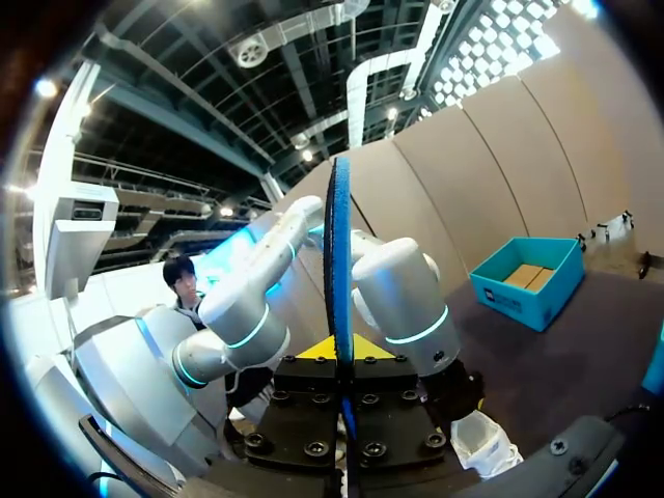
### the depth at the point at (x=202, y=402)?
35.6 cm

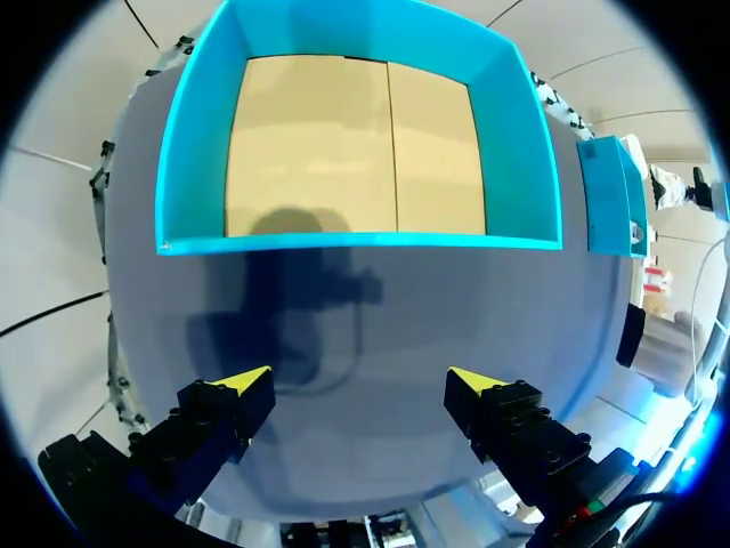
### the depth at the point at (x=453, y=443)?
39.0 cm

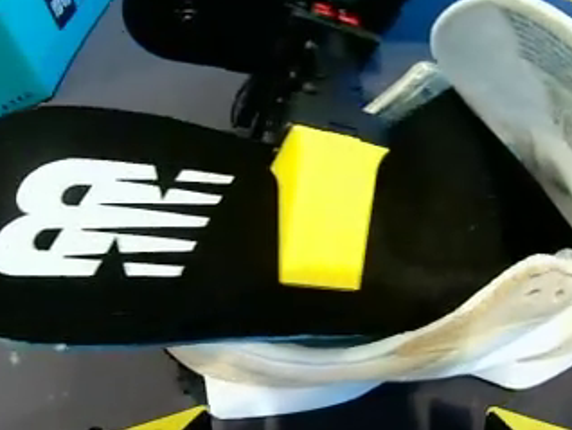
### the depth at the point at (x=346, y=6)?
12.0 cm

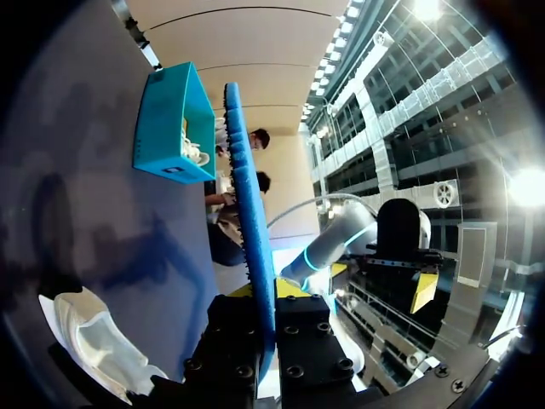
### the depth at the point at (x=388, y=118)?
344.5 cm

